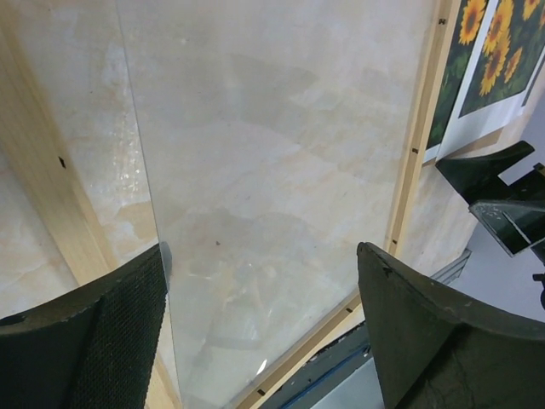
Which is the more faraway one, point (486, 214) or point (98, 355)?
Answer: point (486, 214)
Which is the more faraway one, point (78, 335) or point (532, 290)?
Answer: point (532, 290)
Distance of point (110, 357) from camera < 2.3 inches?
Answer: no
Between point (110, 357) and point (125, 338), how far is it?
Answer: 0.4 inches
